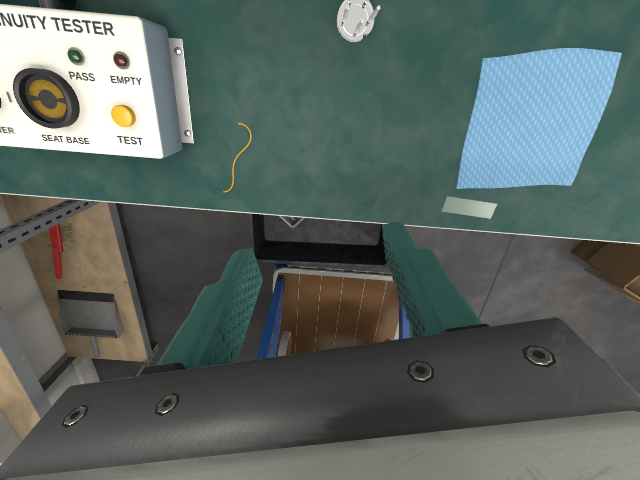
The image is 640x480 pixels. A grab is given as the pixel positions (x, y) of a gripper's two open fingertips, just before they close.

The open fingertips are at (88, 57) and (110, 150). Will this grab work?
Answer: No

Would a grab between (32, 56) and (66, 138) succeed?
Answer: Yes

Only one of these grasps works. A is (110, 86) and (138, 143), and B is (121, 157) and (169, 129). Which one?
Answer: A

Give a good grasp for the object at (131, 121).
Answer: [[115, 92], [133, 137]]

